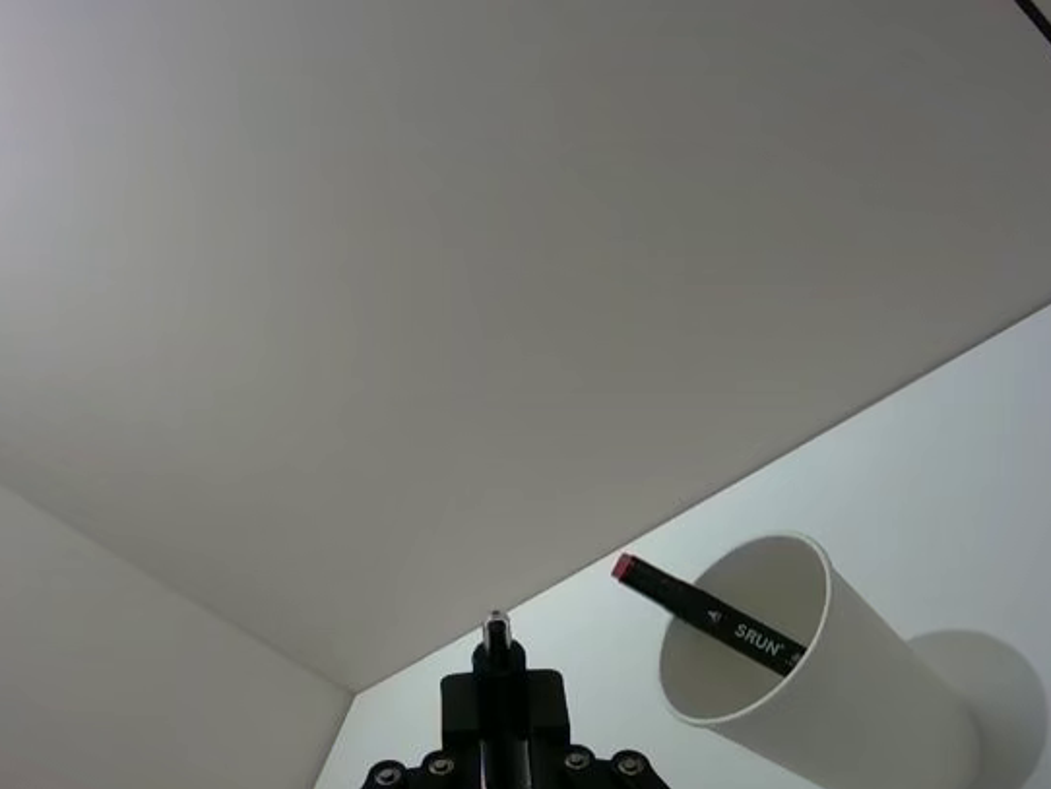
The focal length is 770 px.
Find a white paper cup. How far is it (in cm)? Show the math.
Position in the image: (863, 722)
Edge pixels: (759, 752), (891, 630)
Size in pixels = √((891 - 759)² + (752 - 630)²) = 180 px
True size ≈ 7.0 cm
Depth = focal length · true size / size in pixels = 770 · 7.0 / 180 = 29.9 cm
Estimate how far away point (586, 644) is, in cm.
63.3
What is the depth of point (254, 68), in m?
0.47
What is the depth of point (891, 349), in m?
0.48
